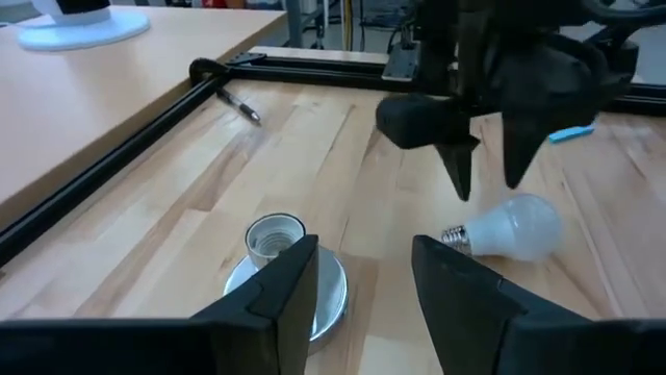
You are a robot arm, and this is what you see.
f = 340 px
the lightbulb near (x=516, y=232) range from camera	26.7 cm
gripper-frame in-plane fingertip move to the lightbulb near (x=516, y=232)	13.3 cm right; 6.7 cm down
